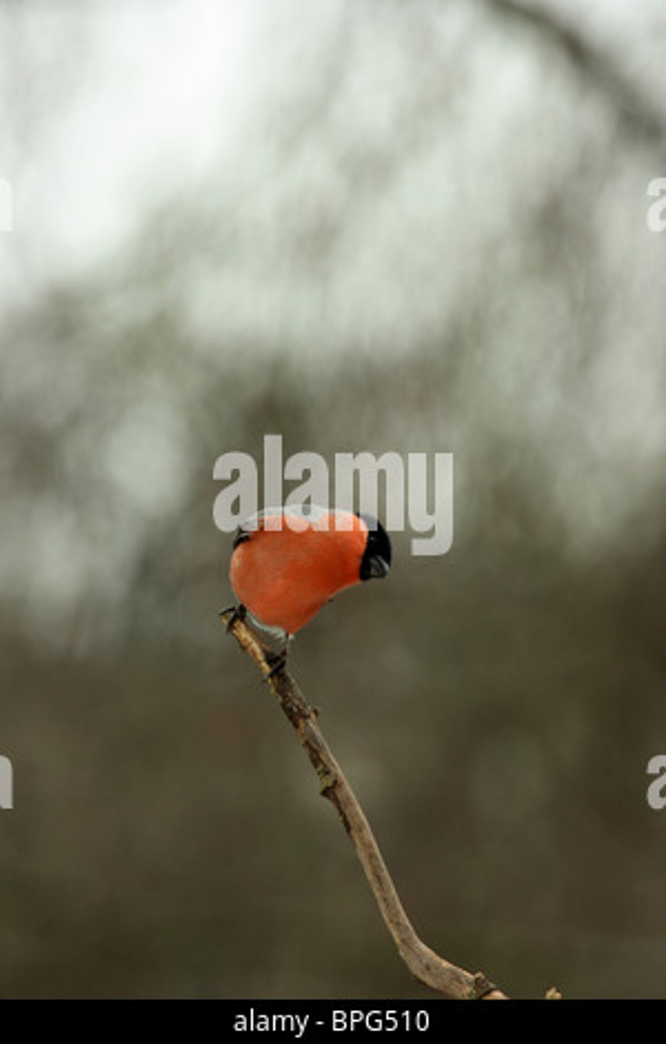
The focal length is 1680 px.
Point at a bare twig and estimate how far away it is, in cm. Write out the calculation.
Position in the image: (360, 834)
Edge pixels: (231, 611), (458, 998)
Span in the image = sqrt((458 - 231)^2 + (998 - 611)^2) = 449 px
True span ≈ 24.0 cm
Distance from the camera = focal length * true span / span in the image = 1680 * 24.0 / 449 = 89.8 cm
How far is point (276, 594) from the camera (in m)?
0.96
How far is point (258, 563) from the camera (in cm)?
96.5
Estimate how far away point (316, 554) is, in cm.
94.1
